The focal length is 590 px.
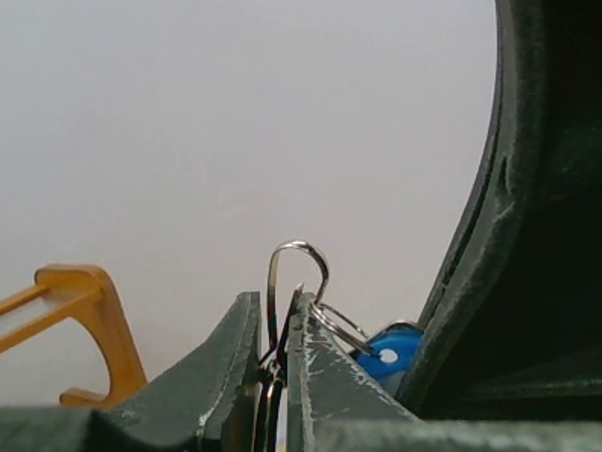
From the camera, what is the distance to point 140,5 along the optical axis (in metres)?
0.62

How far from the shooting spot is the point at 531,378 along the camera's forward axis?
10.1 cm

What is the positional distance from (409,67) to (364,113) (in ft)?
0.29

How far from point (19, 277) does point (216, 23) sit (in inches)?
13.56

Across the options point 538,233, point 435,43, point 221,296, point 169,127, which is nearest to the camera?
point 538,233

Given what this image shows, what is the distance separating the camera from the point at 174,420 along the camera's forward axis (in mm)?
73

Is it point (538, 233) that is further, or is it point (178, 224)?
point (178, 224)

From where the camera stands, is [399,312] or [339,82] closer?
[339,82]

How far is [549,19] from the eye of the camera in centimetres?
6.9

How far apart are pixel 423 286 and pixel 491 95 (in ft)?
0.93

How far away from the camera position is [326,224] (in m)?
0.75

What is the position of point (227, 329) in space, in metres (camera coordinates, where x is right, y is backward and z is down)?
(-0.014, -0.116, 0.020)

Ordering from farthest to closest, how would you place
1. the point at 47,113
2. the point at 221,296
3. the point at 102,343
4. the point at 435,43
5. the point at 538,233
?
the point at 435,43
the point at 221,296
the point at 47,113
the point at 102,343
the point at 538,233

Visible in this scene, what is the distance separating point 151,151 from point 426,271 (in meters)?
0.40

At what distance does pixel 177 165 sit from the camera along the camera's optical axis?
664 mm

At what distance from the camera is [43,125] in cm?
60.2

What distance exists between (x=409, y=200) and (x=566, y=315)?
0.70 metres

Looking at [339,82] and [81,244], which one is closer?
[81,244]

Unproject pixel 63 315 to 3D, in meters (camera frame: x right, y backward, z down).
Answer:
(-0.185, -0.464, 0.069)

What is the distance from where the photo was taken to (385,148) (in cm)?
76.2

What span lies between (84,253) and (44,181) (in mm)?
86

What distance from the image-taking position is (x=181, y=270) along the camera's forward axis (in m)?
0.68

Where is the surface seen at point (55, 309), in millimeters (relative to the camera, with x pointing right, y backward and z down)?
(-190, -462, 64)
